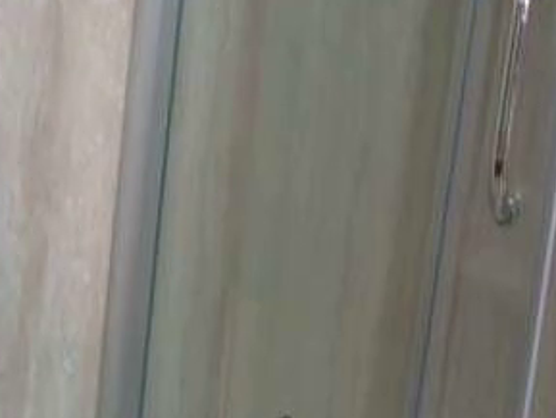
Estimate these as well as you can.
Question: distance from camera to point (176,216), in m? Tell me briefly.
Answer: About 0.715 m from the camera.

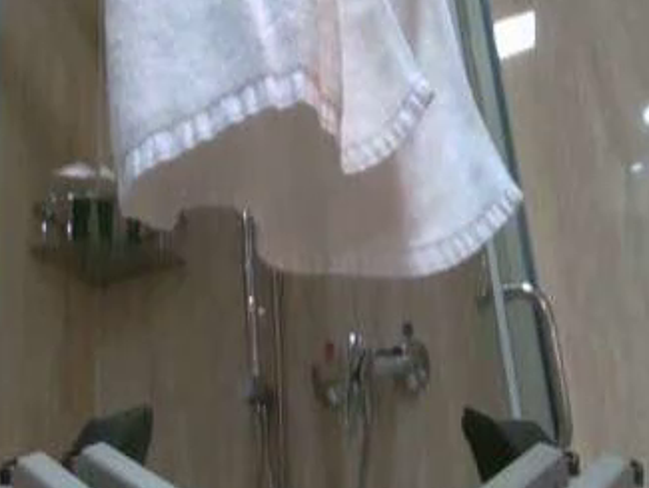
Question: distance from camera to point (606,253), in m? Tell me briefly.
Answer: About 1.097 m from the camera.

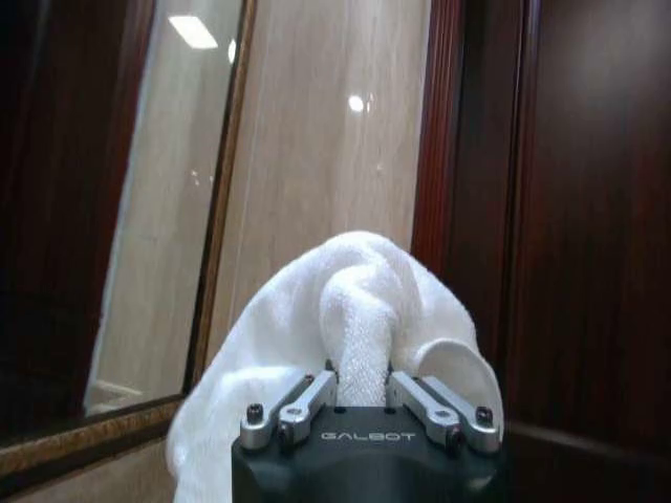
Question: distance from camera to point (131,280), in m? Tell me briefly.
Answer: About 0.810 m from the camera.

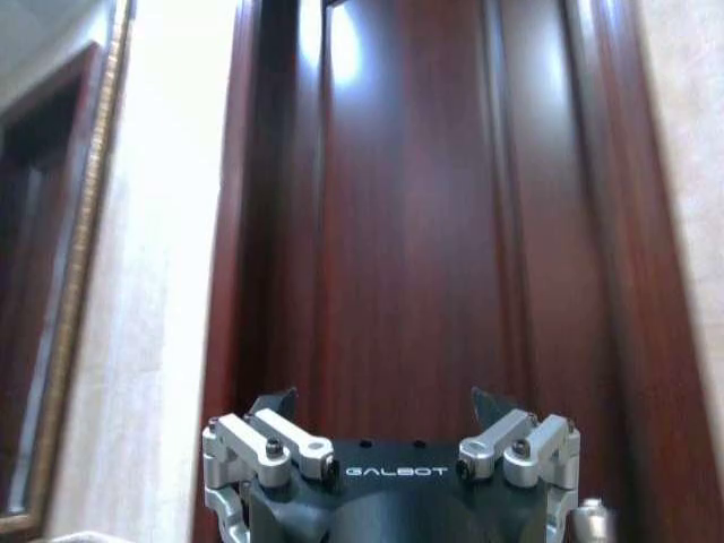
Question: distance from camera to point (525,308), in m? Tell me briefly.
Answer: About 0.607 m from the camera.

